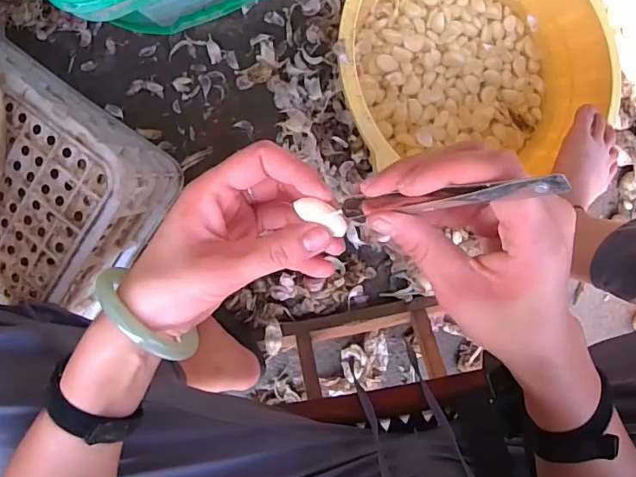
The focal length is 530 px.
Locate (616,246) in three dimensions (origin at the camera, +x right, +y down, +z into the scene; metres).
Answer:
(0.277, 0.010, 0.437)

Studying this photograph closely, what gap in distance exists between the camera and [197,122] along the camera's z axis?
75.7 cm

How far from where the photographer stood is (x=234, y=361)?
27.32 inches

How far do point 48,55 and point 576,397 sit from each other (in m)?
0.834

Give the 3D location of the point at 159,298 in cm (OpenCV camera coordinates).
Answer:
(-8.2, 3.2, 26.8)

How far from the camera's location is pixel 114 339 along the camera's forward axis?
278 mm

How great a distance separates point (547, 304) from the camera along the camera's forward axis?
23.1 cm

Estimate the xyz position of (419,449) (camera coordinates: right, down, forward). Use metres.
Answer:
(0.092, 0.190, 0.448)

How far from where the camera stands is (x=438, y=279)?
237 mm

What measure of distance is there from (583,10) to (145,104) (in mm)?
645

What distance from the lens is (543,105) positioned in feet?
2.417

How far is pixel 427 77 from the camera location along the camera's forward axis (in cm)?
72.6

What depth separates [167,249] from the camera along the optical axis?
0.272 meters

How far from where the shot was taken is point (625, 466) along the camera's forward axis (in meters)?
0.301
